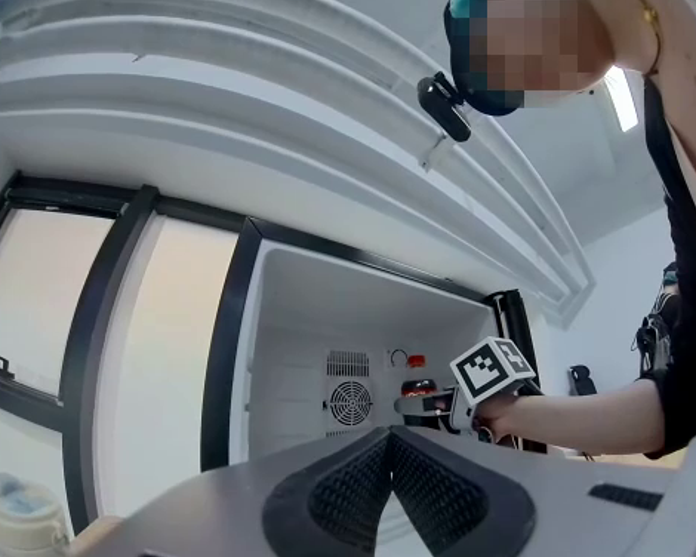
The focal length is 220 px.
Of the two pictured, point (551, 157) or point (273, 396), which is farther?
point (551, 157)

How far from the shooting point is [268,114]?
81.4 centimetres

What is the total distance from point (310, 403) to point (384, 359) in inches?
7.04

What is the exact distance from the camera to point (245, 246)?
210 mm

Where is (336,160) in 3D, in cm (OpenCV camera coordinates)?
(-6.0, -53.7, 98.8)

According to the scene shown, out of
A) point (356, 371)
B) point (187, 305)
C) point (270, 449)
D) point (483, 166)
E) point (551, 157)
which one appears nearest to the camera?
point (270, 449)

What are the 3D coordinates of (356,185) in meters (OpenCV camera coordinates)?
(0.030, -0.414, 0.981)

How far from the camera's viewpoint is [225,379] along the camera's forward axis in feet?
0.503

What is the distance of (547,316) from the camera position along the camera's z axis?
5.658 feet

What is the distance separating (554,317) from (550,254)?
3.362 ft

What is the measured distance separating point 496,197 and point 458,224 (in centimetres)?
29.1

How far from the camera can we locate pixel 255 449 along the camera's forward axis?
276 millimetres

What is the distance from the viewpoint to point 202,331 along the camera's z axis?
0.737 m

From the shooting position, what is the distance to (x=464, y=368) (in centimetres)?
23.9

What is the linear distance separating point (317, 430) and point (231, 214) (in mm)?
956

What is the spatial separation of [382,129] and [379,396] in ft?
3.044

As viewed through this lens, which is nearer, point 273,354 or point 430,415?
point 430,415

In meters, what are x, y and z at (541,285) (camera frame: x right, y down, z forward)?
(1.905, 0.009, 1.741)

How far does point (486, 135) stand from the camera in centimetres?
75.6

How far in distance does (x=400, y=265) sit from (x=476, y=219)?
1219 mm

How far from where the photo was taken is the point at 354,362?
16.36 inches

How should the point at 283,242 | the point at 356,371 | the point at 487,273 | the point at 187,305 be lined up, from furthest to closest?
the point at 487,273
the point at 187,305
the point at 356,371
the point at 283,242

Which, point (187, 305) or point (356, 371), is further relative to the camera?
point (187, 305)
